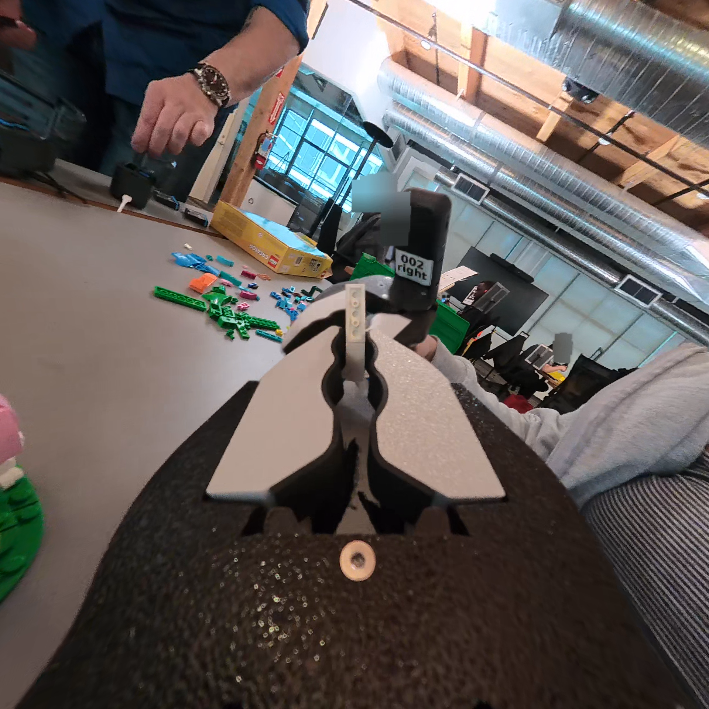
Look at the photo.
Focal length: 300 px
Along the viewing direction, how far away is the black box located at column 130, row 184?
0.457m
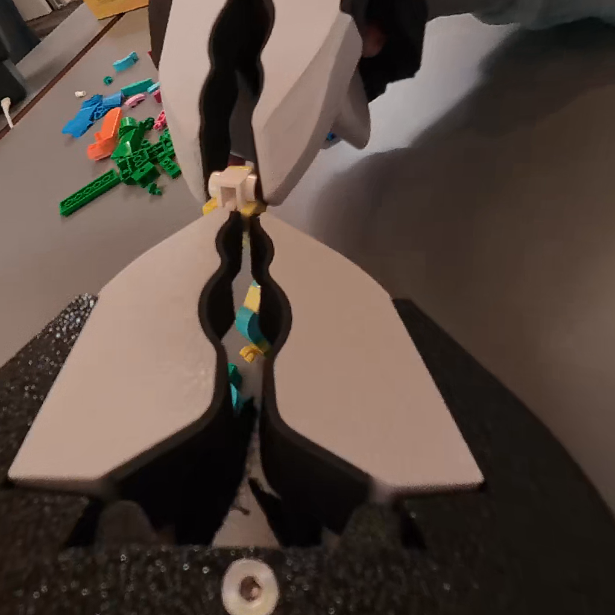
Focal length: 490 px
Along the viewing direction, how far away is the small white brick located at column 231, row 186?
0.132m
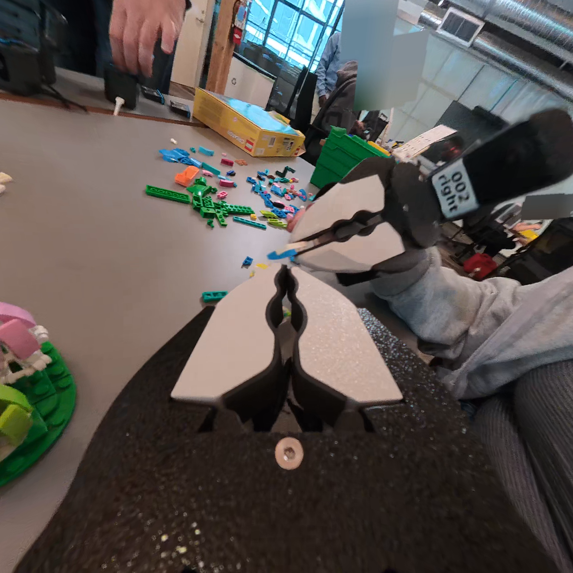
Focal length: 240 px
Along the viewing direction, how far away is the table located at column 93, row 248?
0.196m
